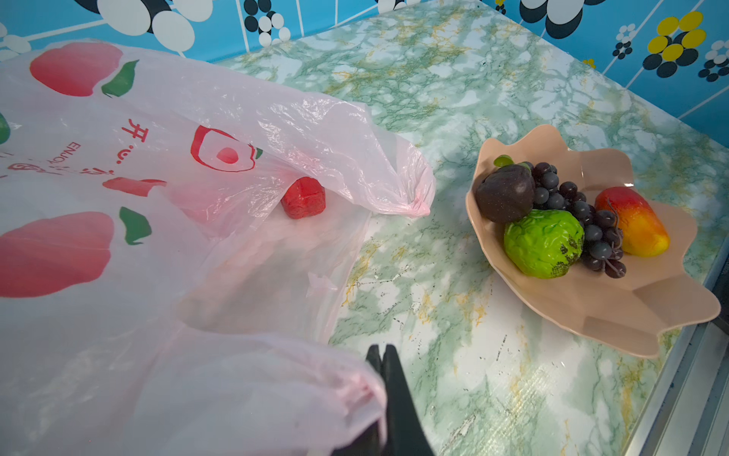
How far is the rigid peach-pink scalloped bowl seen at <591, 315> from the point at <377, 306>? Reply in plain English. Approximately 8.5 inches.
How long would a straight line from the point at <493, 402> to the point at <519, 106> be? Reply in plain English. 17.1 inches
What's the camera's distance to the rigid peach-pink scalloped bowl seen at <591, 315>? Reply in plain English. 10.1 inches or so.
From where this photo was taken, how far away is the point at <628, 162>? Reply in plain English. The point at <628, 162> sits about 12.6 inches away.
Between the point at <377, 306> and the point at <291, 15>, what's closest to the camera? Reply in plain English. Closer: the point at <377, 306>
